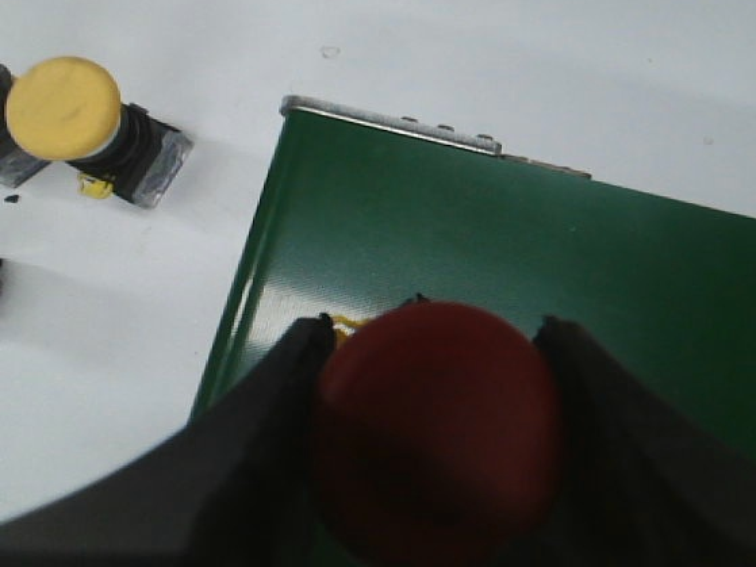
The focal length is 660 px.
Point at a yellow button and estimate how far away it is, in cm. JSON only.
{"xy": [64, 103], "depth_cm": 23.0}
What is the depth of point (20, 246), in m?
0.293
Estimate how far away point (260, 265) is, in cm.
22.5
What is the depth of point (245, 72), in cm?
31.2
